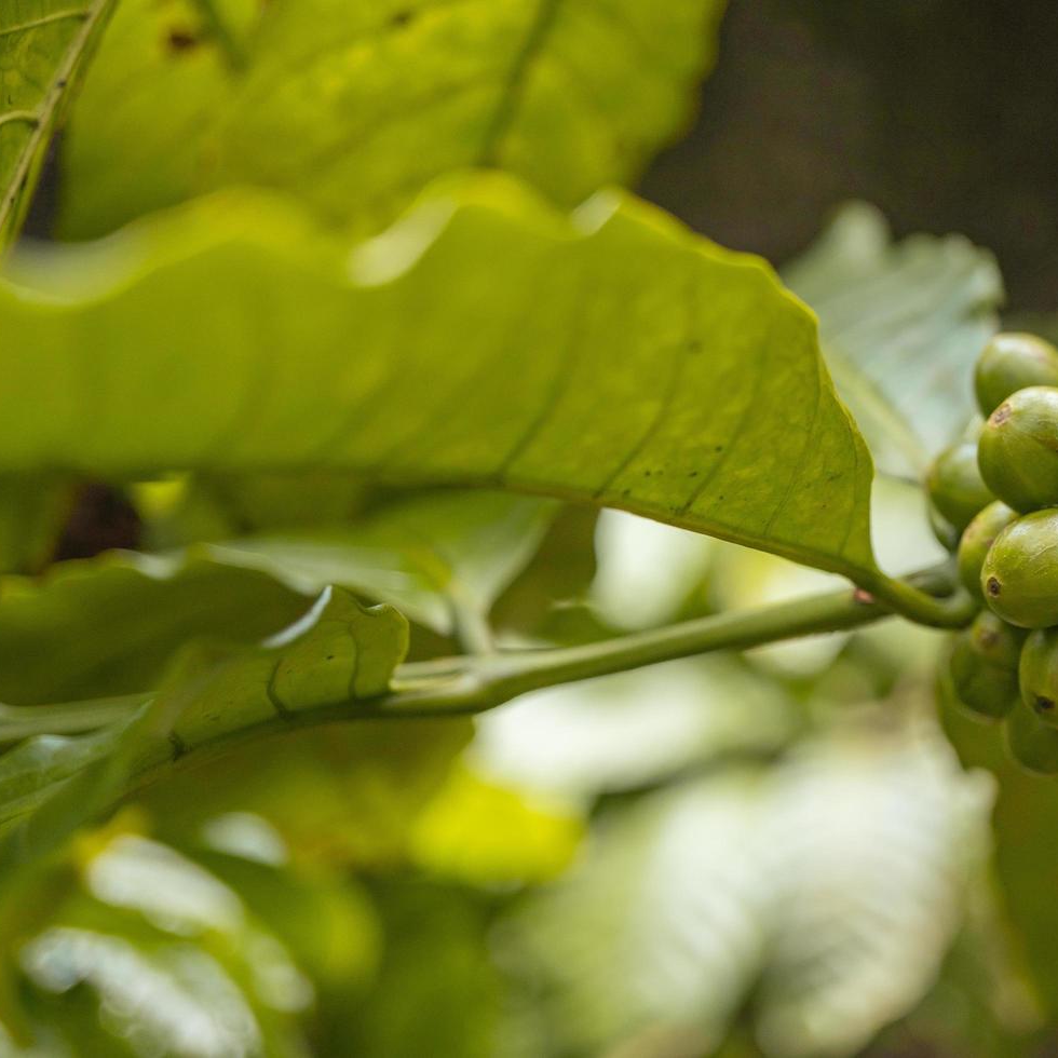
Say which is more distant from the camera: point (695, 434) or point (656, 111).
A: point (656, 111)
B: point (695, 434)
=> A
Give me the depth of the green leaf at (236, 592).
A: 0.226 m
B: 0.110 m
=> A
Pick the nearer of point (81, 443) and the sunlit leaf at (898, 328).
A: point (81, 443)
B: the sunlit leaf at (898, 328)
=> A
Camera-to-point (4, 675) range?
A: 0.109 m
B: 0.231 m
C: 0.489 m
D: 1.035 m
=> B
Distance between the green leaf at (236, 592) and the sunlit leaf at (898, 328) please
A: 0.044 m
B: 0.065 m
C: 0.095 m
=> C
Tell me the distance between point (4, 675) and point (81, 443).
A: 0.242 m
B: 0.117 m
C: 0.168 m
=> B
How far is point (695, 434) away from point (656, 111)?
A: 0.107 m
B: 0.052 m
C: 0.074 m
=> A
